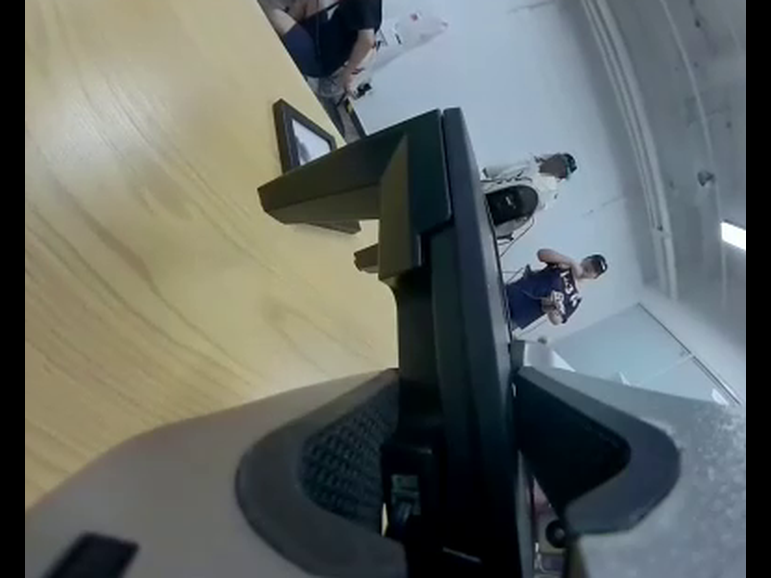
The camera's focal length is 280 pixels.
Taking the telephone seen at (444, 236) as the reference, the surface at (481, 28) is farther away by 6.3 feet.
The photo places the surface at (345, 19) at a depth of 3.9 feet.
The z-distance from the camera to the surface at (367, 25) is 3.9 feet.
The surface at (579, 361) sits 9.2 feet from the camera.
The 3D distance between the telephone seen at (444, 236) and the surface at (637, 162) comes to 11.1 feet.
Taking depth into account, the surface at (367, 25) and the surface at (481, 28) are 5.8 feet apart.
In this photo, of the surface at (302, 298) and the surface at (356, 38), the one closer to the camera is the surface at (302, 298).
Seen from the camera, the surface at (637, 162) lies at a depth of 6.4 feet.
